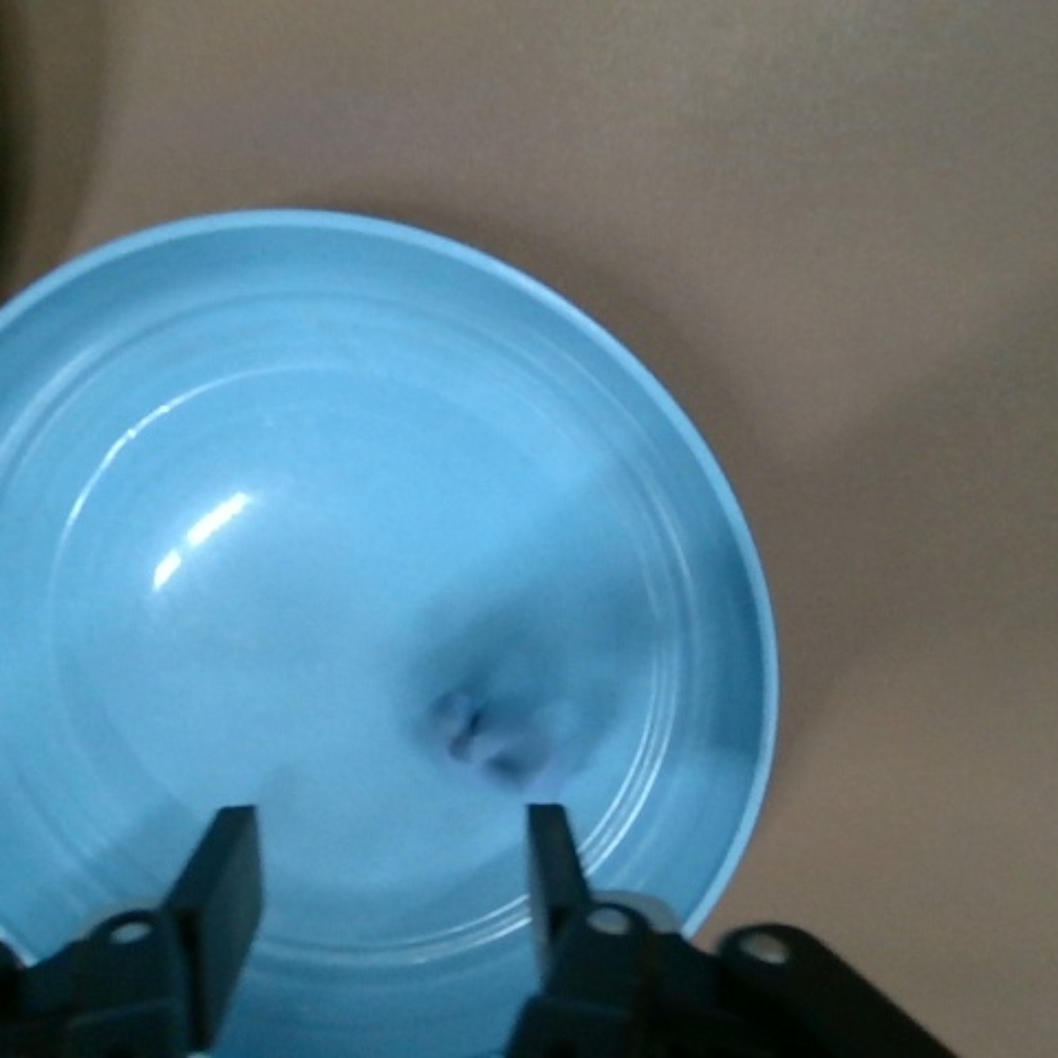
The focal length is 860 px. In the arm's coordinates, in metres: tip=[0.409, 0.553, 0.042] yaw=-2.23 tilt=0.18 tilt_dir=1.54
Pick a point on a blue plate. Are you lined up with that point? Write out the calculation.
Blue plate: pixel (289, 512)
Spot straight below the gripper: (421, 756)
Gap right in the image ≈ -0.029 m
Gap up in the image ≈ 0.056 m
Image right, in the arm's axes = (cos(yaw), sin(yaw)) = (cos(-2.23), sin(-2.23)) = (-0.612, -0.790)
Image up, in the arm's axes = (-sin(yaw), cos(yaw)) = (0.790, -0.612)
Move = gap right × image right + gap up × image up = -0.029 × (-0.612, -0.790) + 0.056 × (0.790, -0.612) = (0.062, -0.011) m
New position = tip + move = (0.409, 0.553) + (0.062, -0.011) = (0.471, 0.542) m
Length of the move = √(0.062² + (-0.011)²) = 0.063 m
Lined up (within 0.02 m)? 0.063 ≥ 0.02, so no
